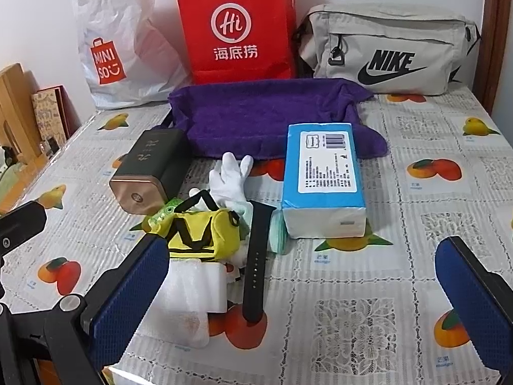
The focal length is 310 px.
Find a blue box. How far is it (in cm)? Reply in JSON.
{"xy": [322, 194], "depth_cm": 33.3}
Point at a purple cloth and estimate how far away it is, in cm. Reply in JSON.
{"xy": [244, 118], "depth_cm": 57.4}
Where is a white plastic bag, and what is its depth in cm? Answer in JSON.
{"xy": [131, 63], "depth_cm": 56.2}
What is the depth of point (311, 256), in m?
0.333
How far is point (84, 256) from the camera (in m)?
0.325
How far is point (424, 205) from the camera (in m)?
0.385
